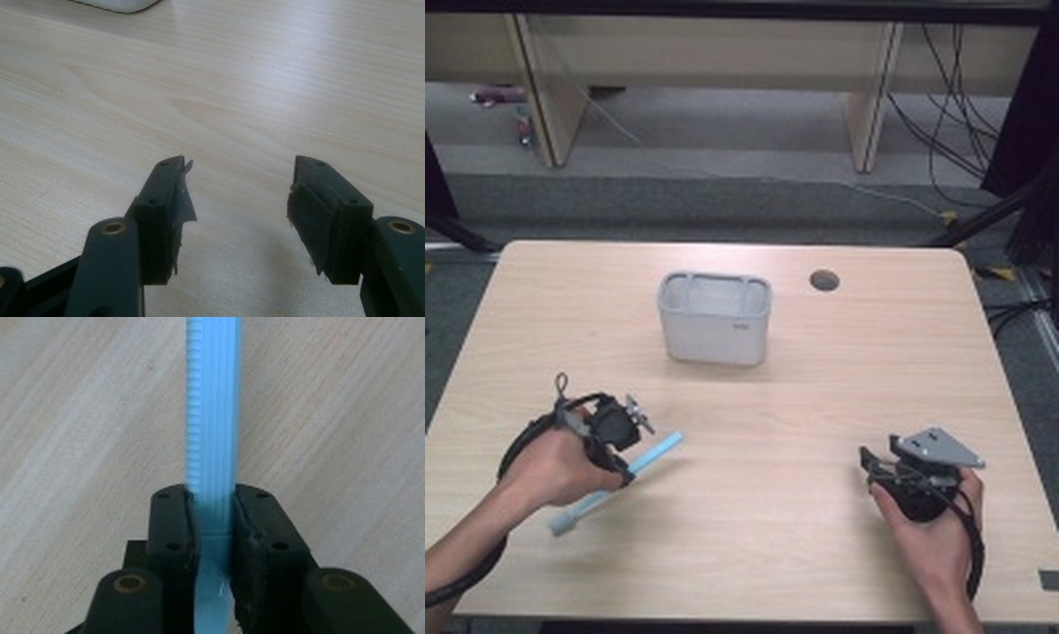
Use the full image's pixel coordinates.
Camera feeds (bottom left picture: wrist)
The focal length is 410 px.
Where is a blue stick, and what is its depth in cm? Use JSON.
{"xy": [213, 406], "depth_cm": 8.7}
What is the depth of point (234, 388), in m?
0.086
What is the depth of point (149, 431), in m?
0.130
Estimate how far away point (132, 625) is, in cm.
6.0
